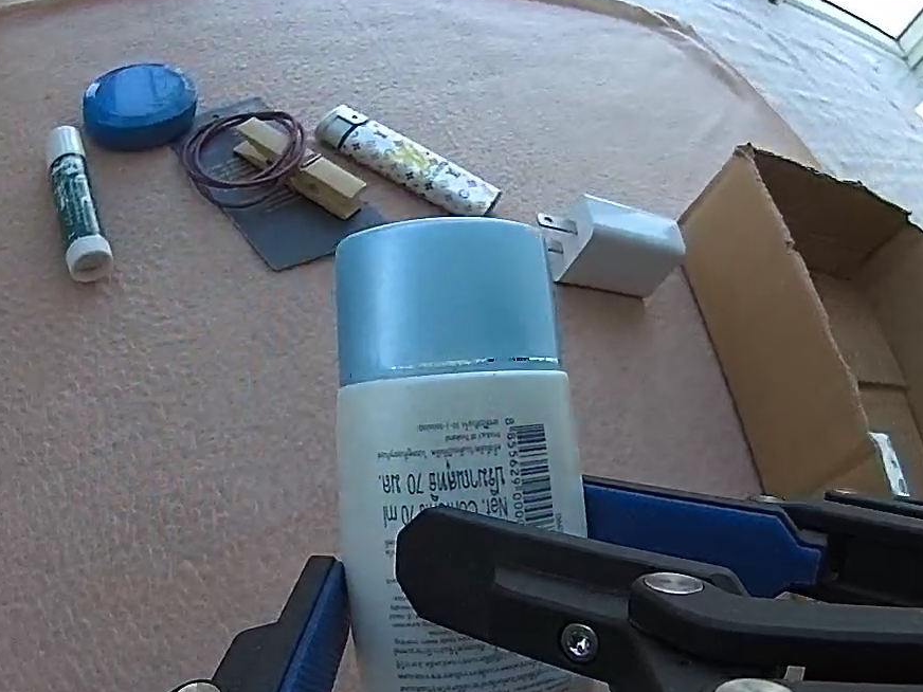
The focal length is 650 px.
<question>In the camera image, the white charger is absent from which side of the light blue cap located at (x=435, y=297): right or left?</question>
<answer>left</answer>
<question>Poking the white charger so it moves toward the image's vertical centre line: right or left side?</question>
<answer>right</answer>
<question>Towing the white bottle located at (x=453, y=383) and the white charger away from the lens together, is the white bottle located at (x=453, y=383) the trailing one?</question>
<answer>yes</answer>
